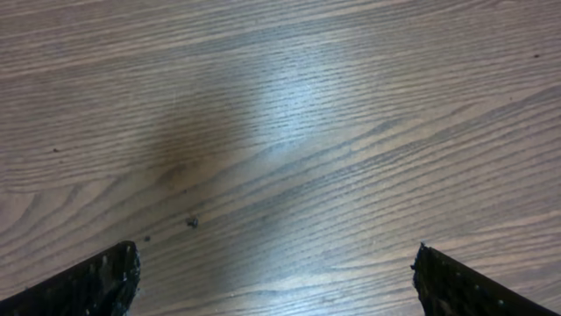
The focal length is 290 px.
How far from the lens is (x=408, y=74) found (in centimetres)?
24.6

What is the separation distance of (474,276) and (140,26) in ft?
0.836

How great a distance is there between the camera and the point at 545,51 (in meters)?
0.256

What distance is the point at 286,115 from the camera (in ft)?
0.786

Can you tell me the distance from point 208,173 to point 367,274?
17.2 centimetres

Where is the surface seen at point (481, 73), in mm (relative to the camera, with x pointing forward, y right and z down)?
(253, 179, -76)

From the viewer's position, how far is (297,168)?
0.246 m

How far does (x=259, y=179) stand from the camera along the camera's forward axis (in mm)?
243

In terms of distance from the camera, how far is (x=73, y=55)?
218 millimetres

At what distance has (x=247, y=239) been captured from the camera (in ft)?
0.814

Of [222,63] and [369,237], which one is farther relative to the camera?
[369,237]

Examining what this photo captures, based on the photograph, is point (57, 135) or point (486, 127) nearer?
point (57, 135)

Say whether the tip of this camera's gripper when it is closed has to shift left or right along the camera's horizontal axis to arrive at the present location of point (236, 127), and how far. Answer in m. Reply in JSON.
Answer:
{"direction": "left", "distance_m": 0.036}

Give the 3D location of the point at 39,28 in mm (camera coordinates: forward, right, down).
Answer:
(214, -183, -98)

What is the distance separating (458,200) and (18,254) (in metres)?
0.383

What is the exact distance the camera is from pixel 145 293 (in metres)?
0.245

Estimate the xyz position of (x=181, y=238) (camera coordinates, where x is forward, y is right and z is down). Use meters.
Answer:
(0.242, -0.086, 0.068)

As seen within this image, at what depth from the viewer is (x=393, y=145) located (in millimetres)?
252

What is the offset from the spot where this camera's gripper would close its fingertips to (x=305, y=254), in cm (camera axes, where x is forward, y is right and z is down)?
(16.0, 2.3, 5.2)

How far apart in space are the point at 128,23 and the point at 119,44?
0.018m

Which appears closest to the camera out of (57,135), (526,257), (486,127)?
(57,135)

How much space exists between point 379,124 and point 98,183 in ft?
0.788

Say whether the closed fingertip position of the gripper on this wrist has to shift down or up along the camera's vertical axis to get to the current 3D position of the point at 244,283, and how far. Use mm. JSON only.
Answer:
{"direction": "down", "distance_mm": 78}

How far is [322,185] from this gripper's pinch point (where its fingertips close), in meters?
0.159

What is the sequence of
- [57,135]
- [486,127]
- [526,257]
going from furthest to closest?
[526,257], [486,127], [57,135]

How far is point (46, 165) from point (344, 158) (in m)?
0.244

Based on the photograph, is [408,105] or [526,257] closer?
[408,105]
